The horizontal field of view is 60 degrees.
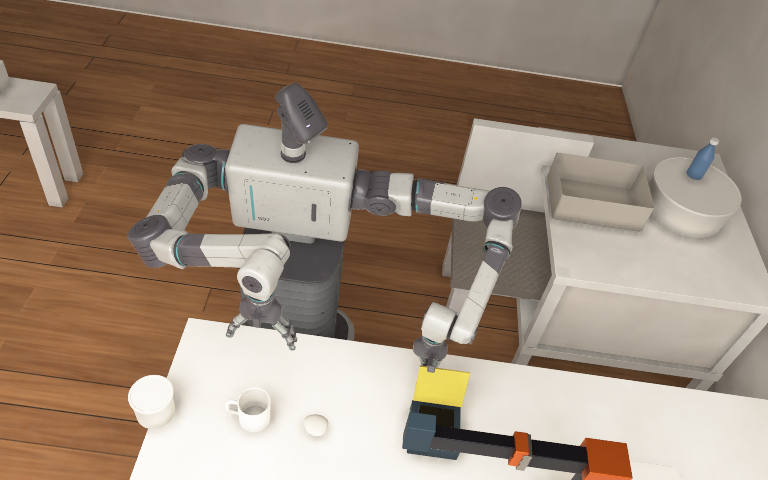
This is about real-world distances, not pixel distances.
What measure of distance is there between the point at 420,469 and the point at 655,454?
0.693 metres

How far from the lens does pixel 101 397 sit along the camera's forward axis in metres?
2.658

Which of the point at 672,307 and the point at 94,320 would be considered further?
the point at 94,320

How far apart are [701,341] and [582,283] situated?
62.5cm

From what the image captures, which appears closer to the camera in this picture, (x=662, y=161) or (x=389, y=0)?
(x=662, y=161)

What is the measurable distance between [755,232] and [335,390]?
1971 millimetres

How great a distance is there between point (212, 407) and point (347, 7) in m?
3.319

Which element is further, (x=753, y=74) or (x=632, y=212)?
(x=753, y=74)

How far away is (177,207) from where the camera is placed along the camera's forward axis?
1.679m

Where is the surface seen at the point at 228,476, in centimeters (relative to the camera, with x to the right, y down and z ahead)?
(-40.5, 61.7, 173.5)

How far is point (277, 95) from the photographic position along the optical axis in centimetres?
165.4

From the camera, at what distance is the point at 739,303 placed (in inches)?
95.27

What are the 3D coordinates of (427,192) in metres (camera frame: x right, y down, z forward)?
(0.121, -0.132, 1.848)

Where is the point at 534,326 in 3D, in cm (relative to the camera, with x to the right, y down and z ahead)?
(59.6, 34.2, 263.3)

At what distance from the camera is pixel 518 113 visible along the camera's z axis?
4334 mm

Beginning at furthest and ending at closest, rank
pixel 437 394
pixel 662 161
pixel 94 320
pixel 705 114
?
1. pixel 705 114
2. pixel 94 320
3. pixel 662 161
4. pixel 437 394

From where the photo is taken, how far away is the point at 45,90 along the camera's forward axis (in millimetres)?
3050

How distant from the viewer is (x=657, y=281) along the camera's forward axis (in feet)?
8.029

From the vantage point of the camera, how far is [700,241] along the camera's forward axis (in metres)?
2.623

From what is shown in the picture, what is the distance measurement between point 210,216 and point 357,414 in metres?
1.813

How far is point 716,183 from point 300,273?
173.7cm

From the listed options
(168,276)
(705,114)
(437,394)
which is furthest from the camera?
(705,114)

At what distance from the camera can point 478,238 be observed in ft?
9.430
